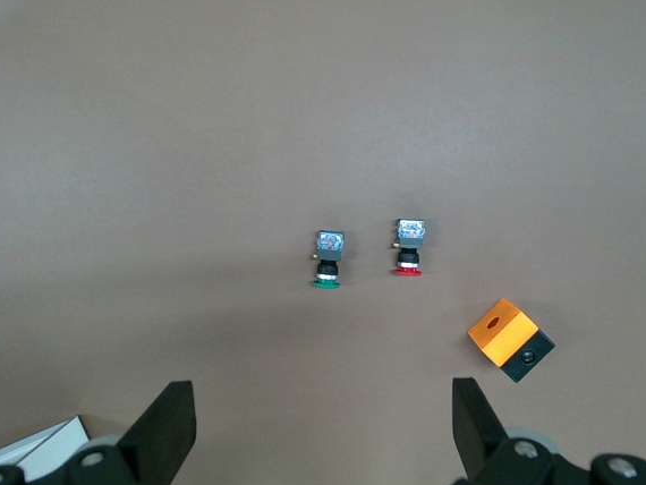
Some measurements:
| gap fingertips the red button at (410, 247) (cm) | 44.4 |
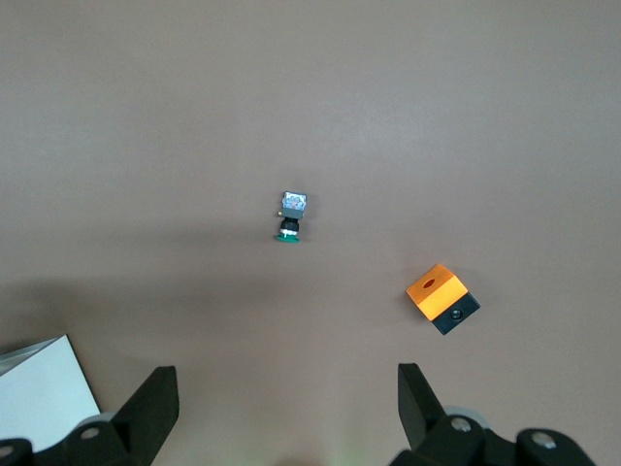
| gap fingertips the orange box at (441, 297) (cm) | 43.8 |
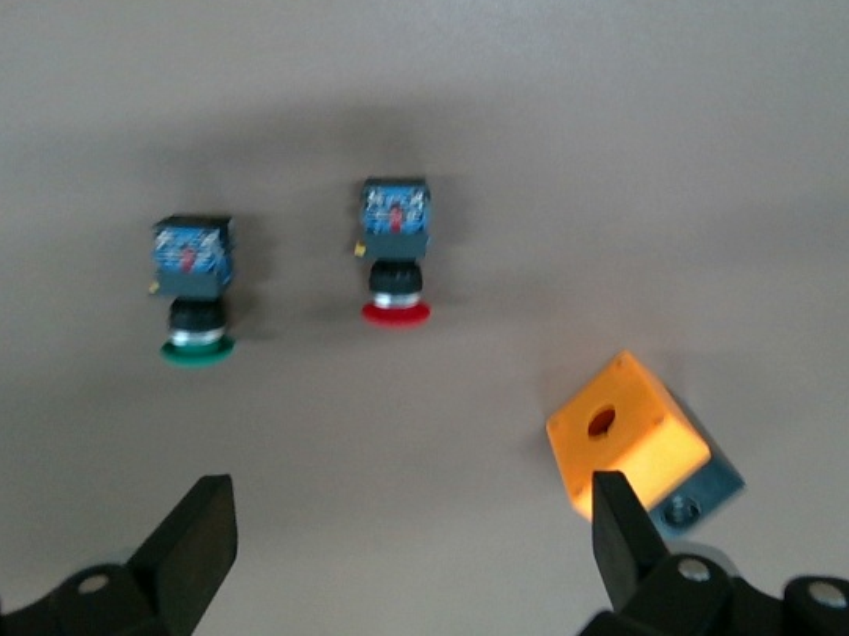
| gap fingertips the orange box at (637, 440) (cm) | 18.4 |
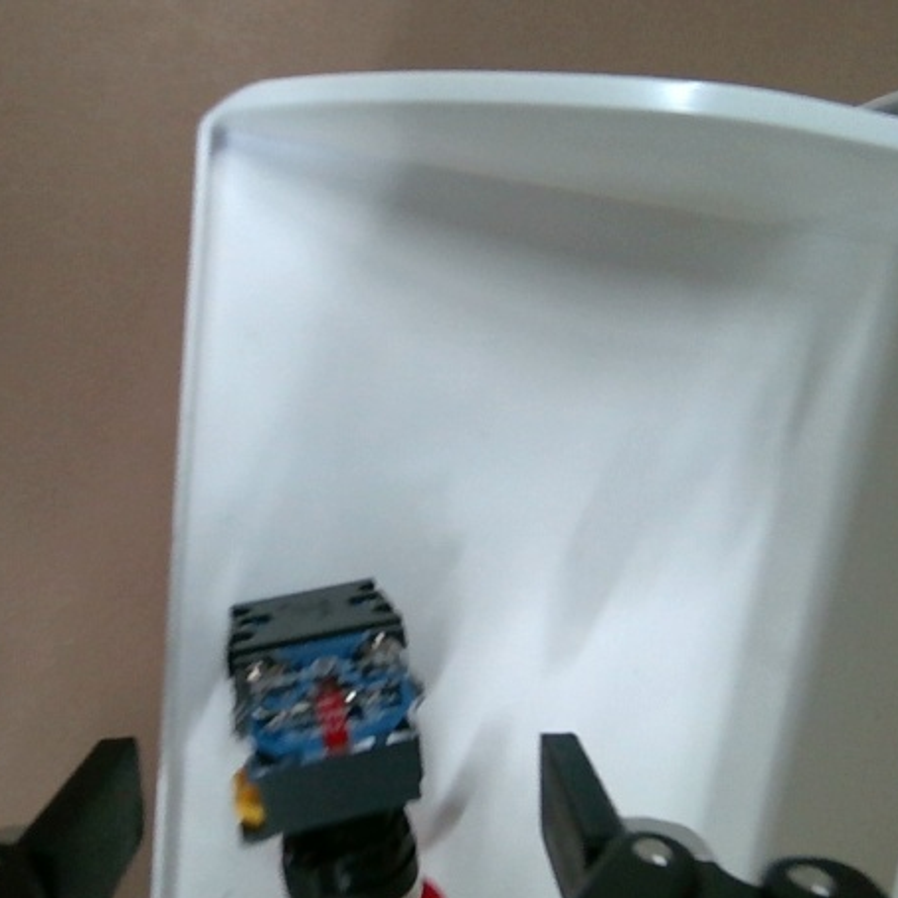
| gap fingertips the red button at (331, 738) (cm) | 2.3 |
